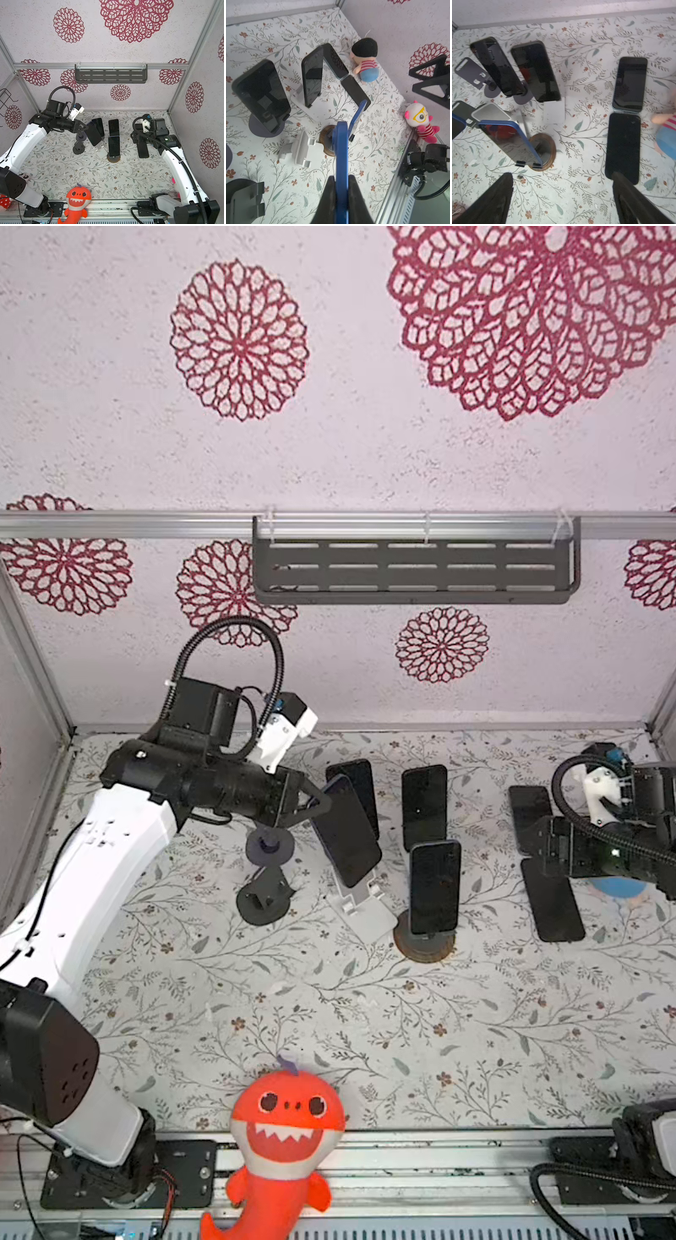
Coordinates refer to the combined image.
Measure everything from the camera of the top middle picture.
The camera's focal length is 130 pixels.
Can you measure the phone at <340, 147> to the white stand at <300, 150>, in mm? 191mm
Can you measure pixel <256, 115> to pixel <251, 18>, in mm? 372mm
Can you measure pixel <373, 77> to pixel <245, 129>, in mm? 464mm
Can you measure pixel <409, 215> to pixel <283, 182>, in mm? 470mm
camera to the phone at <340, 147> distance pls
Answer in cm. 8.4cm
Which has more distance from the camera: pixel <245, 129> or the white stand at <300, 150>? pixel <245, 129>
